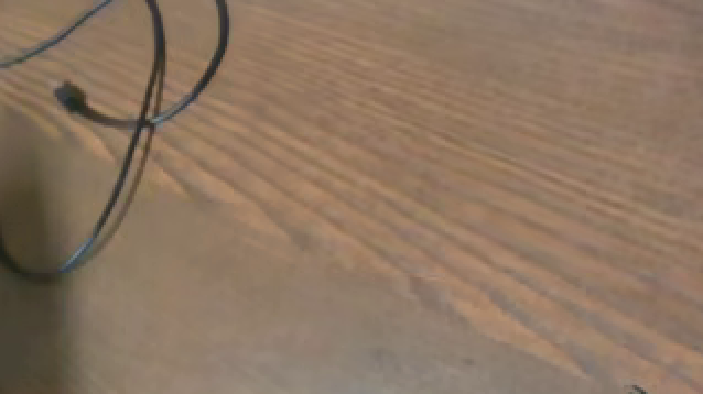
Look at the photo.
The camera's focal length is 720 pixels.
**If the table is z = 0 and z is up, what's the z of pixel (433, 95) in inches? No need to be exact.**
It's 0 inches up.

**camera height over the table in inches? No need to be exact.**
The camera is at 14 inches.

